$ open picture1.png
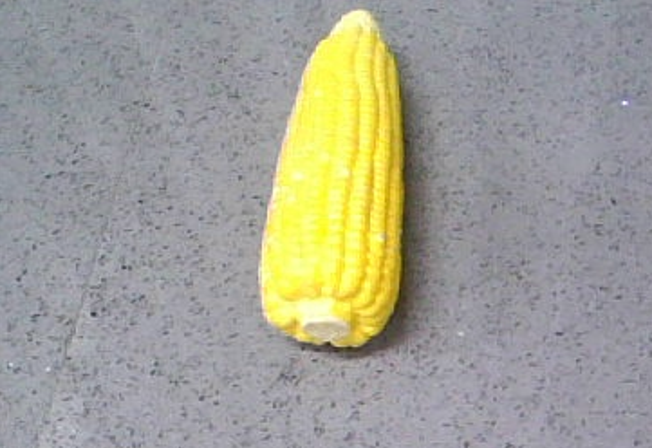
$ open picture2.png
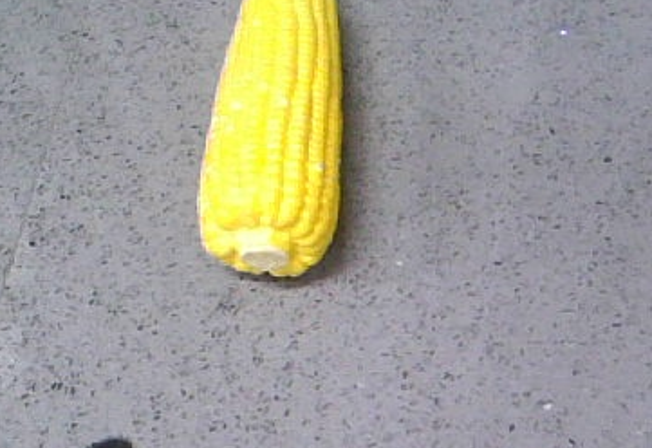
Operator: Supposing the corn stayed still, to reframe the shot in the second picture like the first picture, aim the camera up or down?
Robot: up
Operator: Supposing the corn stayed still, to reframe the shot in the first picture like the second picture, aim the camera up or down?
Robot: down
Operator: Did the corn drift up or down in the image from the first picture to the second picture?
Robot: up
